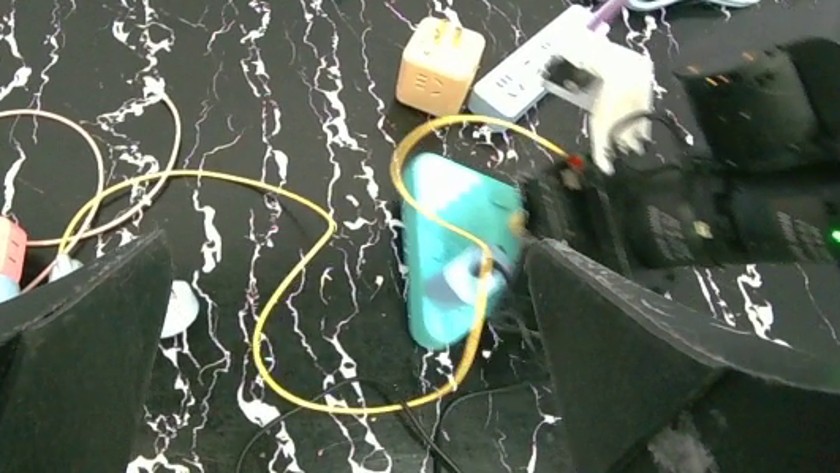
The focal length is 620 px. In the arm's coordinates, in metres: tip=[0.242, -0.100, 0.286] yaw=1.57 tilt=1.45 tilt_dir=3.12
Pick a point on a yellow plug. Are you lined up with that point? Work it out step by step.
Yellow plug: pixel (443, 52)
Going straight down, the gripper lands at: (297, 444)
Gap right in the picture ≈ 0.096 m
Gap up in the picture ≈ 0.285 m
Picture right, in the arm's axes = (cos(yaw), sin(yaw)) = (cos(1.57), sin(1.57)) = (0.001, 1.000)
Picture up, in the arm's axes = (-sin(yaw), cos(yaw)) = (-1.000, 0.001)
Move = gap right × picture right + gap up × picture up = 0.096 × (0.001, 1.000) + 0.285 × (-1.000, 0.001) = (-0.285, 0.096) m
Target = tip + move = (0.242, -0.100) + (-0.285, 0.096) = (-0.043, -0.004) m
Length of the move = √((-0.285)² + 0.096²) = 0.301 m
Lined up (within 0.02 m)? 0.301 ≥ 0.02, so no
